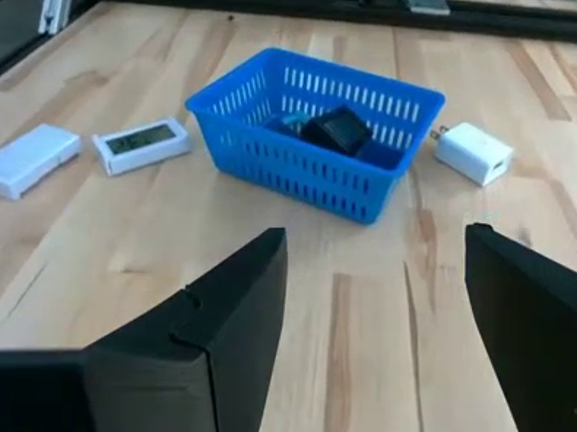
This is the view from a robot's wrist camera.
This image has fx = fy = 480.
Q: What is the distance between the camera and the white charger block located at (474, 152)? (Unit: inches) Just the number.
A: 14
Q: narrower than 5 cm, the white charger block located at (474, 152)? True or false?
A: true
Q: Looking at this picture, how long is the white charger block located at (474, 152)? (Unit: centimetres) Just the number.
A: 6
